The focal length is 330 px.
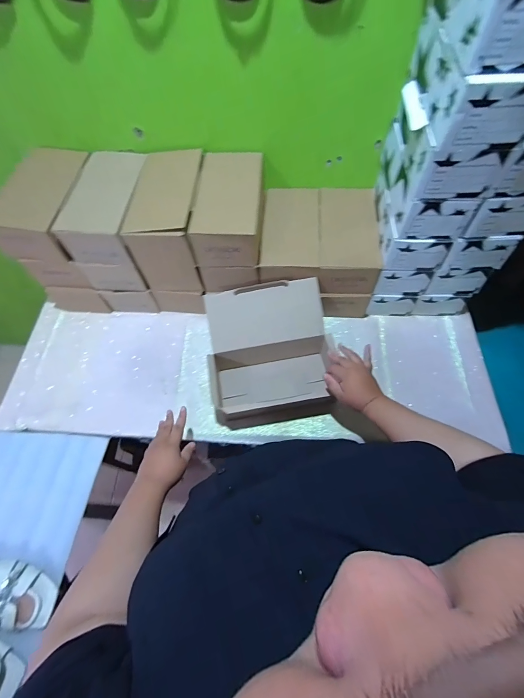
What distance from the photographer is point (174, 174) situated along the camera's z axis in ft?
2.572

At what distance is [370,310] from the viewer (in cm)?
89.2

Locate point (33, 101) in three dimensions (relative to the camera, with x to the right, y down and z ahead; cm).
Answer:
(-52.6, -57.1, 75.0)

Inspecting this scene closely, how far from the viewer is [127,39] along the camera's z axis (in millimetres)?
623

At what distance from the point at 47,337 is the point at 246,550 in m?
0.870

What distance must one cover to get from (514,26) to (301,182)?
0.533m

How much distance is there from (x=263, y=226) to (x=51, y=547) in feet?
2.773

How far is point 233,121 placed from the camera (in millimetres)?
753

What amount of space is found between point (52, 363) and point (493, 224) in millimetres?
1075

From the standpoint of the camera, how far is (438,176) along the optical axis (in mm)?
550

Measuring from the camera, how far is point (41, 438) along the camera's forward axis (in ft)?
2.547

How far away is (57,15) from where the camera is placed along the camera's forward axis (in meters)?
0.592

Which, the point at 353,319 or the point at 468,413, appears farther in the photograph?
the point at 353,319

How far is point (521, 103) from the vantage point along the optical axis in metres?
0.435

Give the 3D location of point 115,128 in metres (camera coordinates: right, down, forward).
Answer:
(-0.350, -0.527, 0.777)

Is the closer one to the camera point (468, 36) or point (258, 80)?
point (468, 36)

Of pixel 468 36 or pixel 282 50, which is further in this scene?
pixel 282 50

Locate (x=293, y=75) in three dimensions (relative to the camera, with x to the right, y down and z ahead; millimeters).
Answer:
(65, -565, 672)

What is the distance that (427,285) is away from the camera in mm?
786

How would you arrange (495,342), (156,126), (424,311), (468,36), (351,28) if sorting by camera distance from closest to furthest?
(468,36)
(351,28)
(156,126)
(424,311)
(495,342)

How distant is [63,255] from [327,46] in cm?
70.4

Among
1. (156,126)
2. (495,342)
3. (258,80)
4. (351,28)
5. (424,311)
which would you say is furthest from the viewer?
(495,342)

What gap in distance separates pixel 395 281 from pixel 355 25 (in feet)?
1.610
